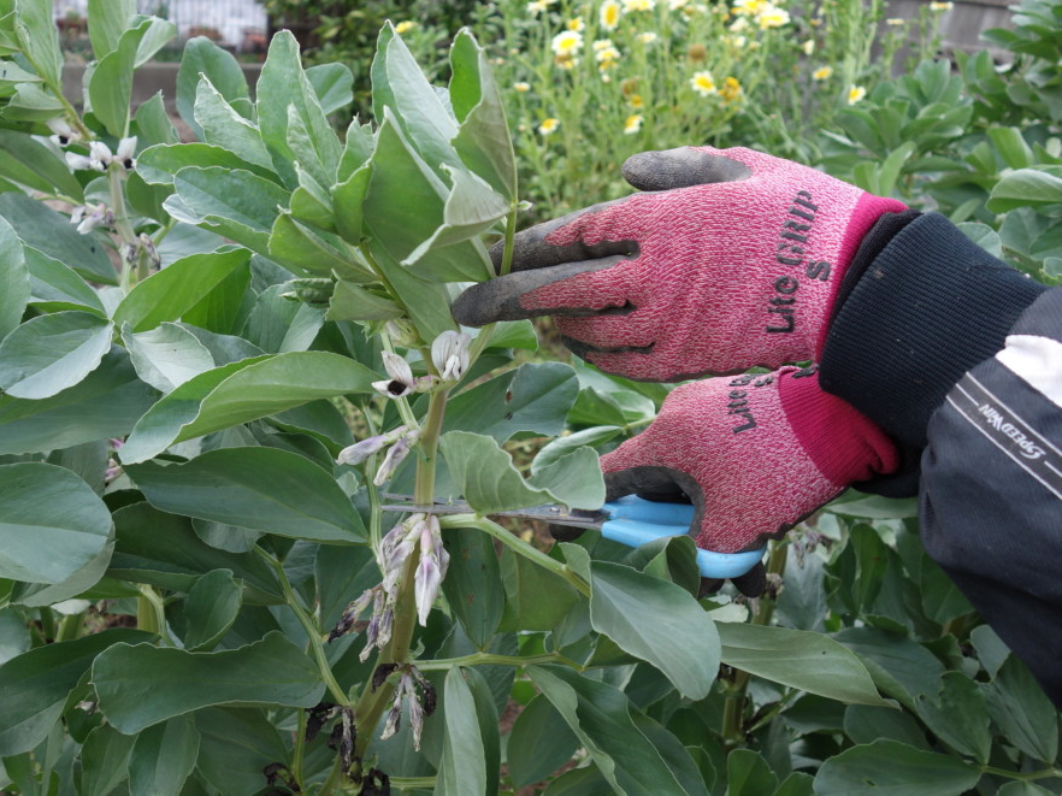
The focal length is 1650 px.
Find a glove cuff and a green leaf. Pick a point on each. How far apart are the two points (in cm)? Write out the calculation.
Glove cuff: pixel (835, 431), depth: about 73.8 cm
Green leaf: pixel (243, 398), depth: about 53.8 cm
Offset across the image: about 24.1 cm
Depth offset = 73.8 - 53.8 = 20.0 cm
Straight-line distance = sqrt(offset across the image^2 + depth offset^2) = sqrt(24.1^2 + 20.0^2) = 31.3 cm
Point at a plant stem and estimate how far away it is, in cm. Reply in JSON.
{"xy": [742, 678], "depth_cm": 87.2}
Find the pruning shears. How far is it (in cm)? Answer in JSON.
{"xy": [611, 525], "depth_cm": 69.7}
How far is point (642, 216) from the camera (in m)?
0.68
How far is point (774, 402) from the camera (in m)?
0.76
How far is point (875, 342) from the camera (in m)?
0.69
